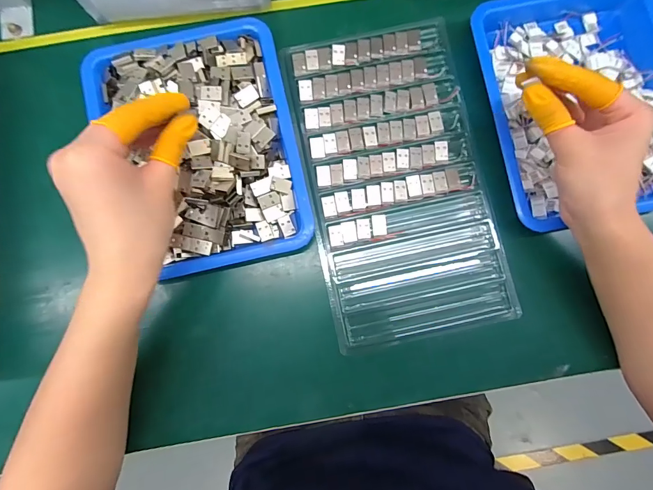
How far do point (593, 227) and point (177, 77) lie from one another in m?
0.356

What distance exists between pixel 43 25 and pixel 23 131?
0.107 metres

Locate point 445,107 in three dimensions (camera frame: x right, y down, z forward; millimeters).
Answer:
(113, -130, 337)

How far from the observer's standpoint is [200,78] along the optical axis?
0.318 m

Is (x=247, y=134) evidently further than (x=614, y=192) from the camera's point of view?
Yes

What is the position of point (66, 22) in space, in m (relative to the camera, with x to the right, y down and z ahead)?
(-0.268, -0.230, 0.381)

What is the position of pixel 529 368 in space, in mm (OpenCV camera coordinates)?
(184, 112, 317)

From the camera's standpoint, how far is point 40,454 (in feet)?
0.808

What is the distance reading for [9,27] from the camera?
354 mm

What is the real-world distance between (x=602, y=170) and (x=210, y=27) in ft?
1.124

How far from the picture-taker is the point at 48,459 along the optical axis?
0.246 m

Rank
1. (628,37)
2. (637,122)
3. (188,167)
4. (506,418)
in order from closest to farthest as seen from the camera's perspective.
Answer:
1. (637,122)
2. (188,167)
3. (628,37)
4. (506,418)

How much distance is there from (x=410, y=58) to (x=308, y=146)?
13.0 cm

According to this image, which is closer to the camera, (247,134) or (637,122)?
(637,122)

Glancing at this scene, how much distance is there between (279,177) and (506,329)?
0.806 feet

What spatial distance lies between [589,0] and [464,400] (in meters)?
0.474

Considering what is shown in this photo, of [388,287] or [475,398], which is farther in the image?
[475,398]

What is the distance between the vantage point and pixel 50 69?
37.8 centimetres

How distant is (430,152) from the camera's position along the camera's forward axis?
332mm

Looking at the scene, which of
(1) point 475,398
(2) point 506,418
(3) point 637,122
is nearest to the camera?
(3) point 637,122

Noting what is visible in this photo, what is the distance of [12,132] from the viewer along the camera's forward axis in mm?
359

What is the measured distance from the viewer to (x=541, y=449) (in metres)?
0.999

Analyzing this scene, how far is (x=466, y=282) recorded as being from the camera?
32.3cm
